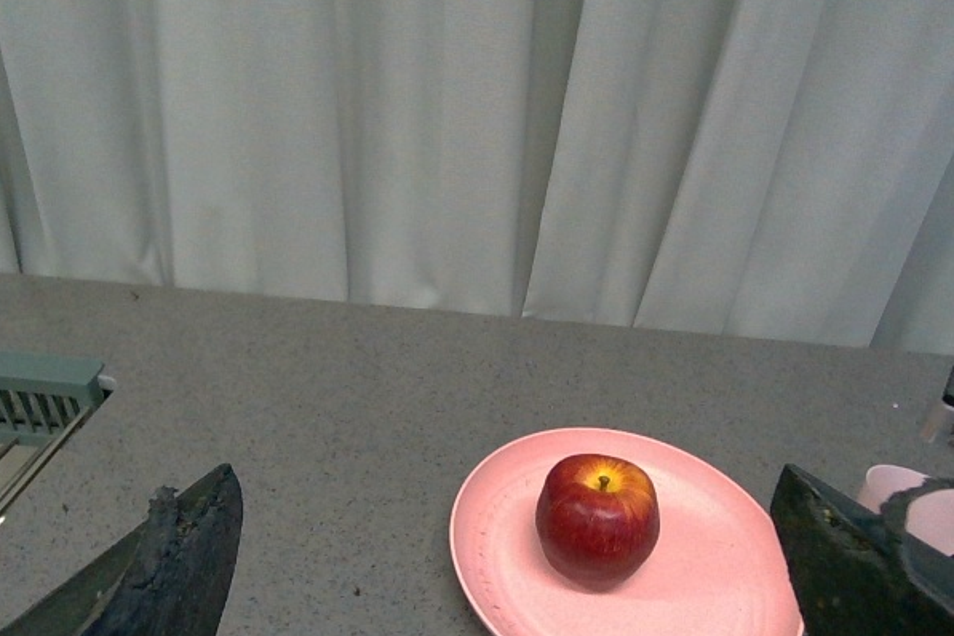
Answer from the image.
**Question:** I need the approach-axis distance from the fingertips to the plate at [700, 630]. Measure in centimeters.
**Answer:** about 18.0 cm

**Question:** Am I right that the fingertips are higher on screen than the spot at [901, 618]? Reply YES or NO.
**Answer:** YES

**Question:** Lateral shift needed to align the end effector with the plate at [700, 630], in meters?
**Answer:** right: 0.151 m

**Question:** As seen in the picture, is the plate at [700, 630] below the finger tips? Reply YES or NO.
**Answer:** YES

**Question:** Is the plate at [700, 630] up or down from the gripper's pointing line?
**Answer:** down

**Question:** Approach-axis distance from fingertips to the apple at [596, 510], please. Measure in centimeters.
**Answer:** about 20.6 cm

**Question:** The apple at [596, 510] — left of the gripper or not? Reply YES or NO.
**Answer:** NO

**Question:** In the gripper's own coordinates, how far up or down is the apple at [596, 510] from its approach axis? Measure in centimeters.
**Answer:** down: 19.4 cm

